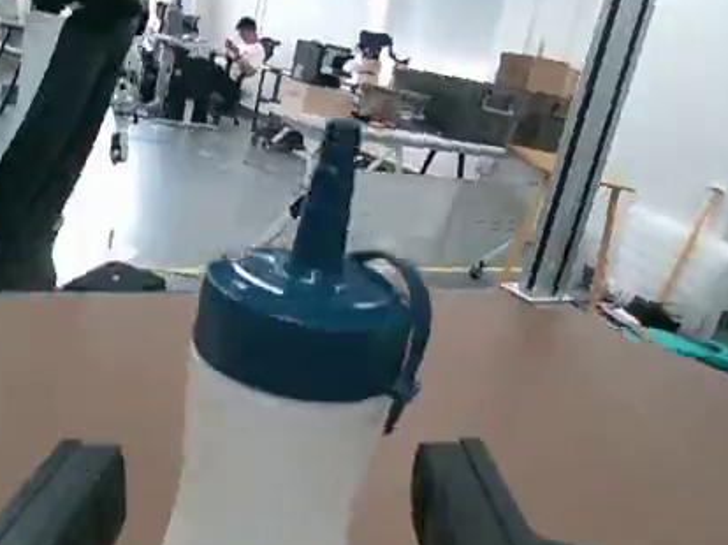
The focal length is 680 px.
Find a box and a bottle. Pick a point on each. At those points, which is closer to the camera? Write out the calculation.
Box: at (528, 72), depth ≈ 284.8 cm
Bottle: at (308, 345), depth ≈ 14.7 cm
Comparison: 14.7 < 284.8
Closer: bottle
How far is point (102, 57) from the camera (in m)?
0.91
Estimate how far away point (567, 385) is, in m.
0.54
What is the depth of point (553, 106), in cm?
285.7
